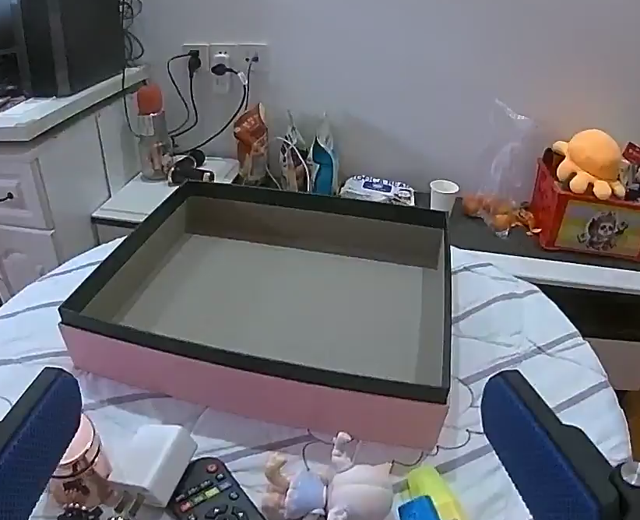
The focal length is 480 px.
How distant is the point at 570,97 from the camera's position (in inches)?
43.12

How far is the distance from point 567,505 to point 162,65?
4.666 feet

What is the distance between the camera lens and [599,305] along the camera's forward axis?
1.016 metres

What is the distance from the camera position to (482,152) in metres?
1.223

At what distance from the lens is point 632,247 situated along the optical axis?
3.436ft

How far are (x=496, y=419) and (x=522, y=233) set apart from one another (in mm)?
1164

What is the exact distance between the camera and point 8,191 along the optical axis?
91.7 centimetres

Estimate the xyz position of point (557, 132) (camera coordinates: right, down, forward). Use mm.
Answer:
(644, -332, 1150)

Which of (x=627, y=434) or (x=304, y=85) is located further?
(x=304, y=85)

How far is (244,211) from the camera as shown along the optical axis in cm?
49.8

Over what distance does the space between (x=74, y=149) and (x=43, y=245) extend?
0.241 m

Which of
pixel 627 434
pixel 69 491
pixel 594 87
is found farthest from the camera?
pixel 594 87

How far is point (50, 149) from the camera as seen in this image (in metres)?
0.919

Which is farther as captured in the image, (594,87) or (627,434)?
(594,87)

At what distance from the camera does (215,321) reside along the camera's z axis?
1.301 ft

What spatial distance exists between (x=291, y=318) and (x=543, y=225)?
944 mm

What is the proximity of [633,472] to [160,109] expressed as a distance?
1.271 m

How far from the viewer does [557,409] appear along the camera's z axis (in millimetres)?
323

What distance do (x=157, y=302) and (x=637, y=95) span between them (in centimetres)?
129.0

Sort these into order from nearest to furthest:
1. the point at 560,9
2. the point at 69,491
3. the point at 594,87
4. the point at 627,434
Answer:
the point at 69,491, the point at 627,434, the point at 560,9, the point at 594,87

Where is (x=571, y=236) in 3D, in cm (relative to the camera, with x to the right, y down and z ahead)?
(62.3, -5.2, 107.0)

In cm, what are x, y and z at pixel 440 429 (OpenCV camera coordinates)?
(7.8, 10.9, 28.9)

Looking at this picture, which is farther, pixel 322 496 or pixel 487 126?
pixel 487 126
